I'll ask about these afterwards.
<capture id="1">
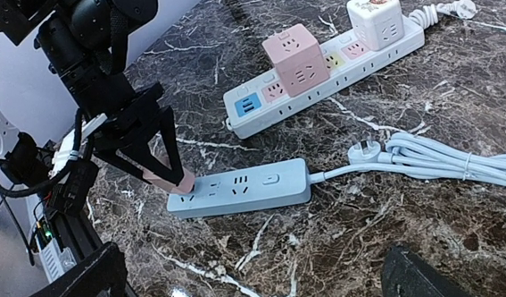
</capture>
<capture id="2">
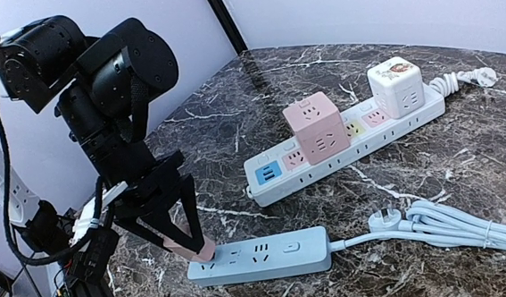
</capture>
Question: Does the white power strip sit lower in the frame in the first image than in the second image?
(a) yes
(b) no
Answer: b

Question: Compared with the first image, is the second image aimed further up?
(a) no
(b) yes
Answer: b

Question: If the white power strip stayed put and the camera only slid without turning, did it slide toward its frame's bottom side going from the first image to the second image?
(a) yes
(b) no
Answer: b

